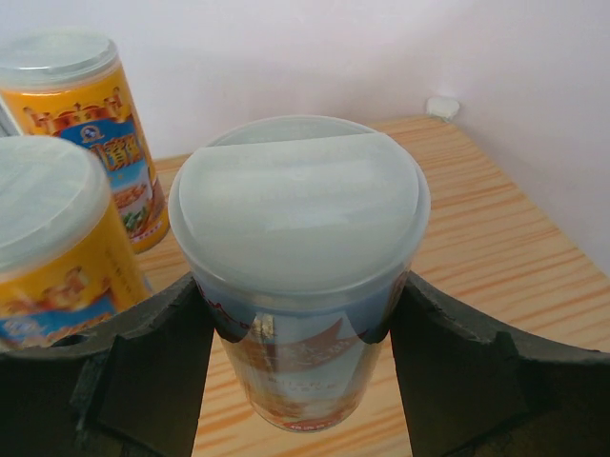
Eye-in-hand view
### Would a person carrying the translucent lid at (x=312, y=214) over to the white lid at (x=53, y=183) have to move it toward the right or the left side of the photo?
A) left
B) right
A

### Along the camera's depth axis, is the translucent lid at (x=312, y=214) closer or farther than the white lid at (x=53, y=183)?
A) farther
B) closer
B

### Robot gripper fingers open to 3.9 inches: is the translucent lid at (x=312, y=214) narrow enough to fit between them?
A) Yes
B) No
A

